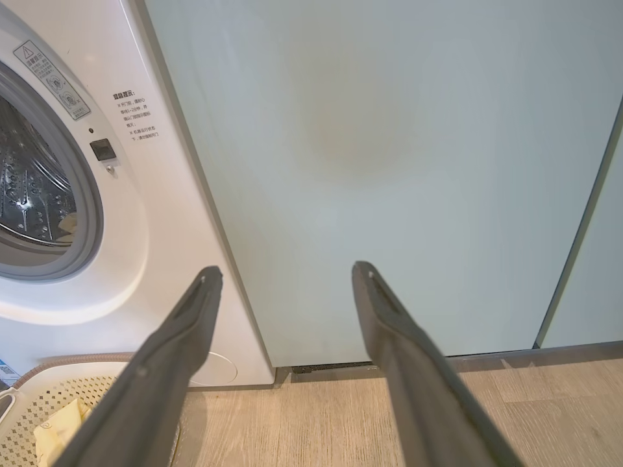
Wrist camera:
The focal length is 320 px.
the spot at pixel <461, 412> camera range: 5.8 cm.
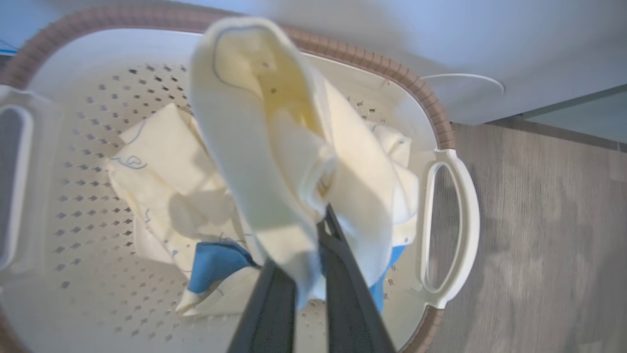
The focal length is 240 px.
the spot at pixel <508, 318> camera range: 40.7 cm.
